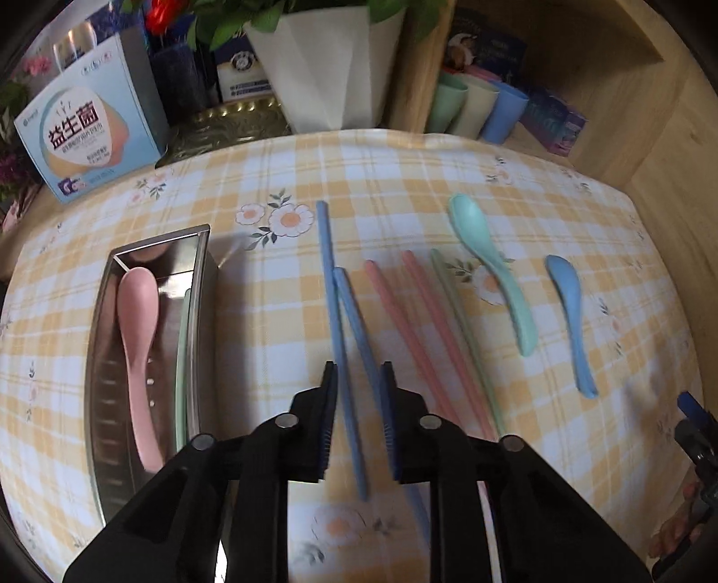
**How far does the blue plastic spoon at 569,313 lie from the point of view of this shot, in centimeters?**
19.4 cm.

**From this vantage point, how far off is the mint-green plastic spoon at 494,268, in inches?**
7.8 in.

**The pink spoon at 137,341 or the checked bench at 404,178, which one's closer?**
The pink spoon.

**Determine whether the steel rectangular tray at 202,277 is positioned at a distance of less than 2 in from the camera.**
No.

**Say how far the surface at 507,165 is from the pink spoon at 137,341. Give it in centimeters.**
43.8 cm.

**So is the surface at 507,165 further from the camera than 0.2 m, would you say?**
Yes.

